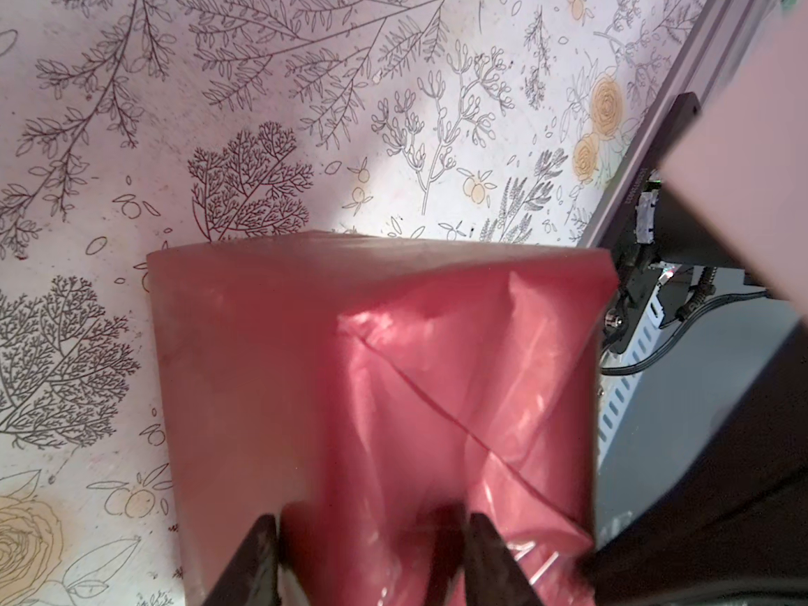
Q: on the wrist cam picture how far up or down is the gift box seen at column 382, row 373 from where the fingers aim
Use m. Digits only. Count down as positive.
A: -0.039
Q: Tell me the sideways offset of the gift box relative to the end effector. Use m. Digits only. Positive means right.
A: +0.002
